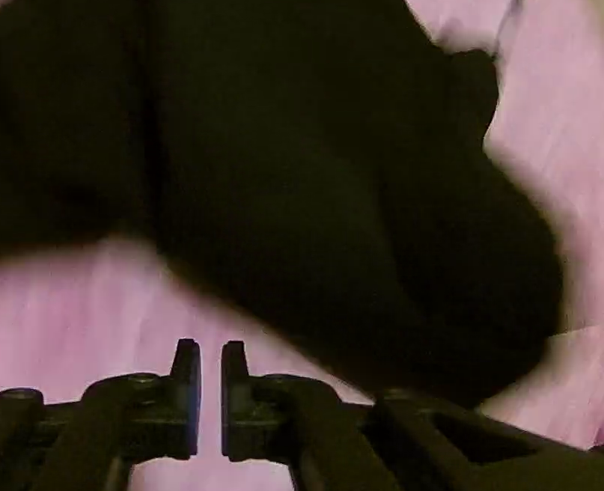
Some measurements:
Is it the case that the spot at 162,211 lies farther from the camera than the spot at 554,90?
No.
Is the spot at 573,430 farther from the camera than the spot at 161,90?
Yes.
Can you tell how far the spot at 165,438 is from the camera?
9.5 cm.
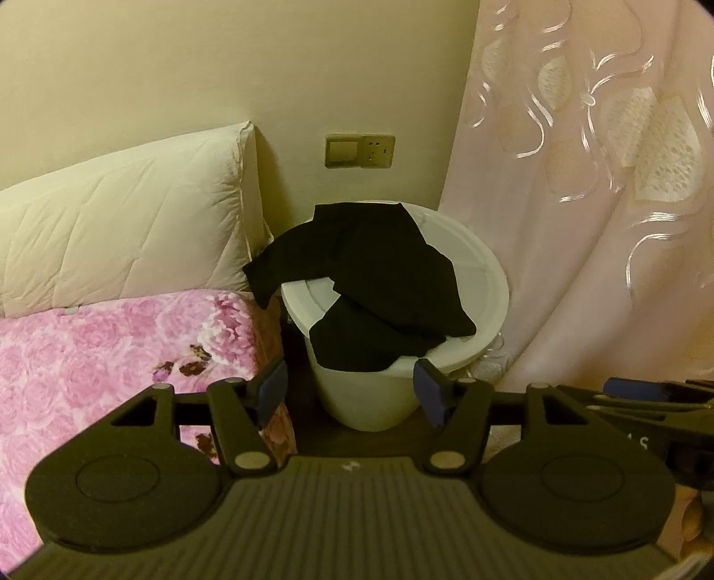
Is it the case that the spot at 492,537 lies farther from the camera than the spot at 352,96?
No.
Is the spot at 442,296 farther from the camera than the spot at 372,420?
No.
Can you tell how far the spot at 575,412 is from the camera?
7.3 cm.
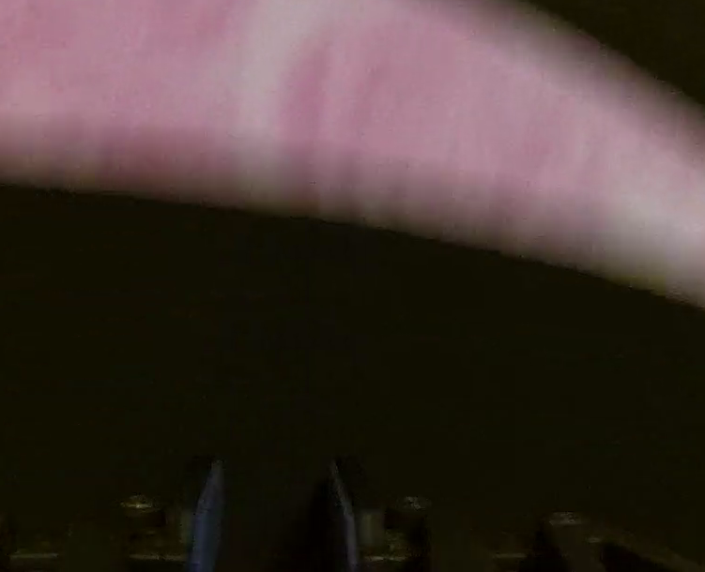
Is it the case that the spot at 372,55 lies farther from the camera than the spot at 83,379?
Yes.
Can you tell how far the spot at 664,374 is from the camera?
22.9 cm.
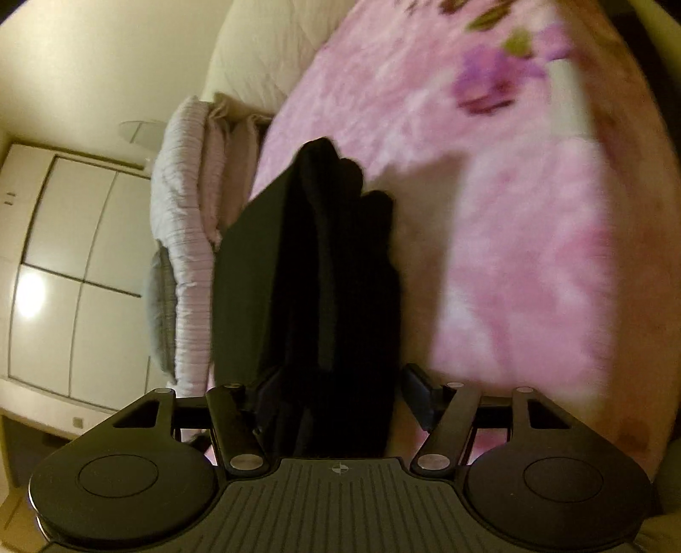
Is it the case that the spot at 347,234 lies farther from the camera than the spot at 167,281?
No.
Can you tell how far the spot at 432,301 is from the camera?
15.3 cm.
